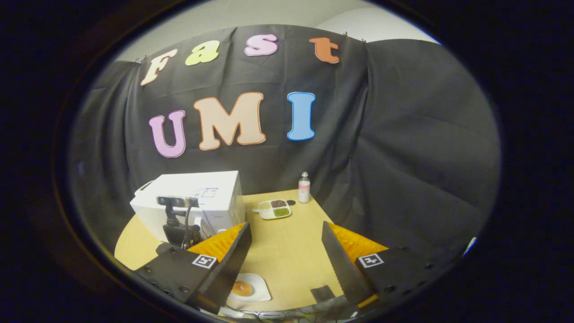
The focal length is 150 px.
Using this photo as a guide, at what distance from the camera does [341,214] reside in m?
0.982

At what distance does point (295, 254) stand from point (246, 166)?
1.882ft

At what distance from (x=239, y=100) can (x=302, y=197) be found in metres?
0.676

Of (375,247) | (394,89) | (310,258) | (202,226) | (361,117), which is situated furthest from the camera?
(361,117)

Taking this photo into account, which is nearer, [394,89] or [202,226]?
[202,226]

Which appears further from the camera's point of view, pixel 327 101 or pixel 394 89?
pixel 327 101

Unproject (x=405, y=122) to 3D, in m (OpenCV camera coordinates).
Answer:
(0.581, -0.239, 0.493)

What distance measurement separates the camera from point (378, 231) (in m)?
0.669

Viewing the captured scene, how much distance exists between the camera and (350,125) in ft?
2.565

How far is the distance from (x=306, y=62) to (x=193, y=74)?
669mm

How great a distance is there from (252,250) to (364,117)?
967mm

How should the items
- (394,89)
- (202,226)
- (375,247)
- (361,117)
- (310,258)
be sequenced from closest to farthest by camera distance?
(375,247) → (202,226) → (310,258) → (394,89) → (361,117)

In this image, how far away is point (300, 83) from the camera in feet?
2.242

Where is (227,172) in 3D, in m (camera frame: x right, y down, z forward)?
(-0.264, 0.035, 0.592)

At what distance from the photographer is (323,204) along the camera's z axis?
39.08 inches

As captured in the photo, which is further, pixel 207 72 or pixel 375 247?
pixel 207 72

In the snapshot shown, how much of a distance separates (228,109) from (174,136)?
374mm

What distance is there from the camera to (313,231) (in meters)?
0.549

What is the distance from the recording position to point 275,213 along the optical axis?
669 millimetres

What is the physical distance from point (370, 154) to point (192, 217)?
2.943ft

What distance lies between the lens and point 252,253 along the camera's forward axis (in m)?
0.434

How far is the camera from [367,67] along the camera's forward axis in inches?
24.48

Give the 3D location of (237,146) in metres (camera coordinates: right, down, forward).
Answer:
(-0.271, -0.114, 0.738)
